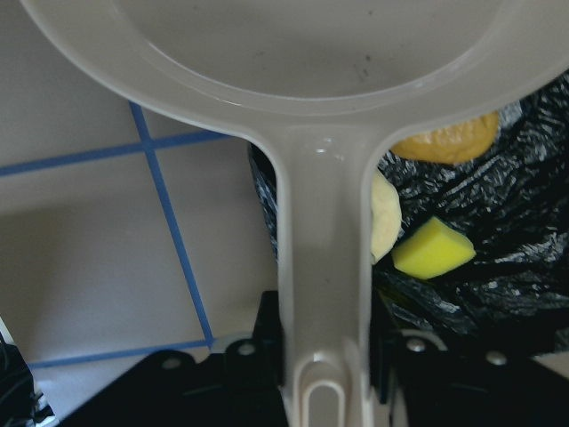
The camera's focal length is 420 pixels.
Along the camera's viewing axis, the spot at pixel (x=215, y=332) is 19.5 in out.
The scene depth at the spot at pixel (x=533, y=407) is 3.5 in.
Looking through the camera, the spot at pixel (x=228, y=107) is about 6.3 in away.
